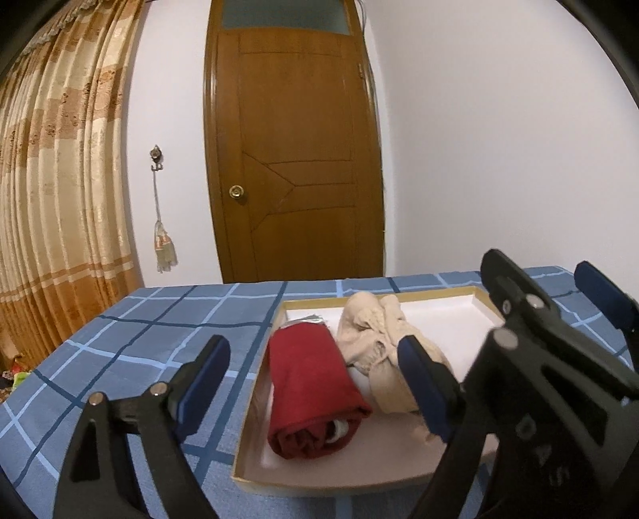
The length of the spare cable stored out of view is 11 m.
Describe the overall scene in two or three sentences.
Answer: A shallow, light-coloured tray holding a rolled red cloth item and a bundled beige one sits on a blue plaid cover. Black gripper parts reach in from the lower edges of the view. Behind them are white walls, a closed brown door and a patterned curtain on the left.
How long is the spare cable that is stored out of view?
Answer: The spare cable is 11 m long.
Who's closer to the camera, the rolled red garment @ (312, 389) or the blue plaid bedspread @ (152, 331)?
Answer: The rolled red garment.
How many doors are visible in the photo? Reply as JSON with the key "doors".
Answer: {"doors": 1}
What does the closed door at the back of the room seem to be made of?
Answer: The door seems to be made mostly of brown wood.
